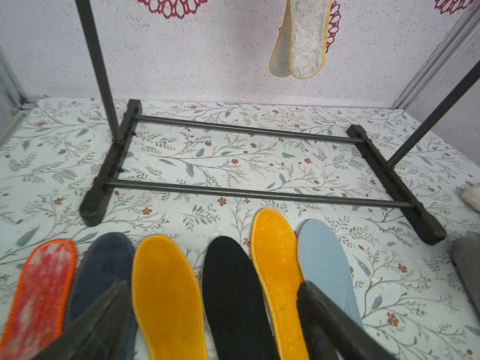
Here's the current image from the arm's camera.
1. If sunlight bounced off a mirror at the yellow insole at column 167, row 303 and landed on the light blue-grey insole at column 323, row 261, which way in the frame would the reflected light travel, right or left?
right
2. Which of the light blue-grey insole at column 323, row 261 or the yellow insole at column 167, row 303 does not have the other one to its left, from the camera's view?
the yellow insole
